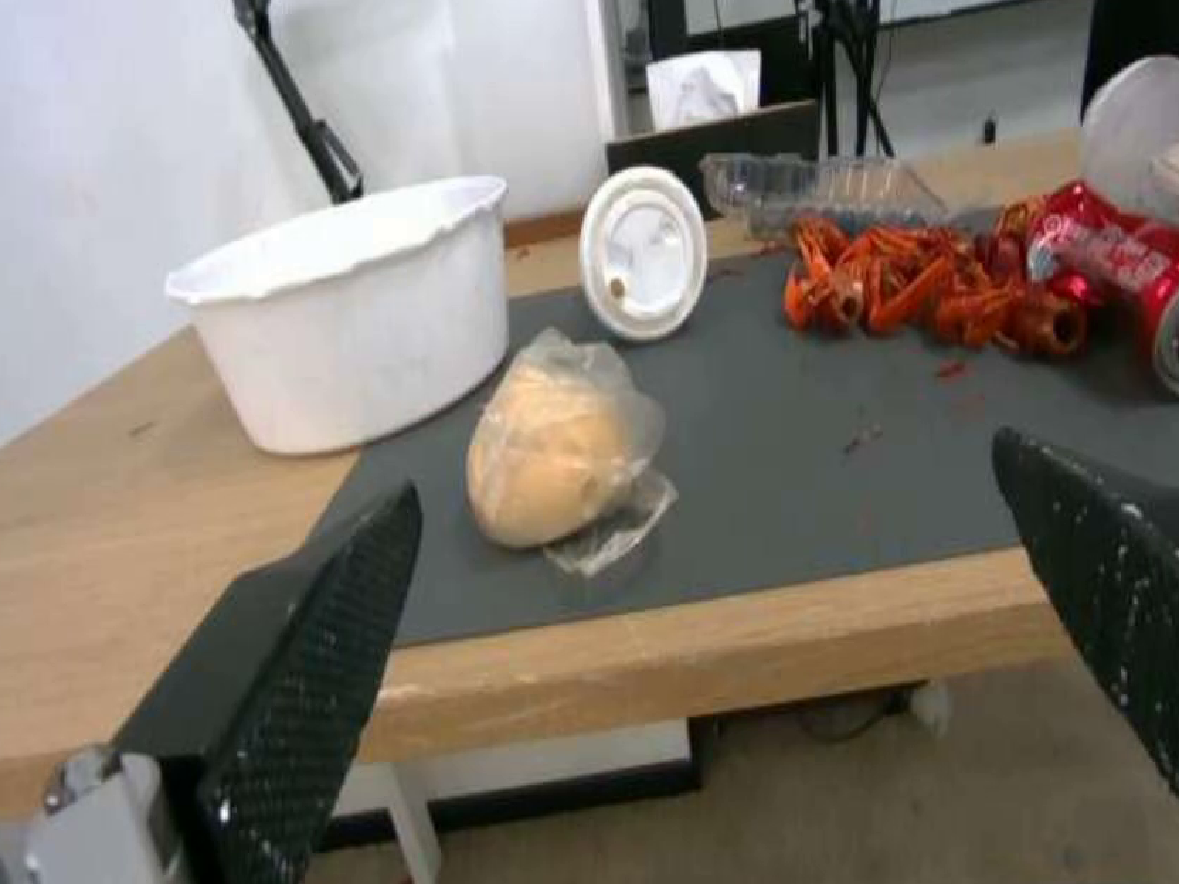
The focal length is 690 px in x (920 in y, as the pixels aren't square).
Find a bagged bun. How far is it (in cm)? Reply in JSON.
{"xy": [560, 458], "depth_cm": 30.0}
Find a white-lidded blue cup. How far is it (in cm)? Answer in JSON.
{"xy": [644, 254], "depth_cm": 47.1}
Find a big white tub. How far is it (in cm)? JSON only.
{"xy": [347, 305], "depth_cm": 39.5}
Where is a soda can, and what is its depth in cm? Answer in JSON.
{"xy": [1169, 289], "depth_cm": 30.7}
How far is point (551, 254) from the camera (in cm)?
75.7
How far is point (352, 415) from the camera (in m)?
0.425
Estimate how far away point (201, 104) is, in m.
0.814
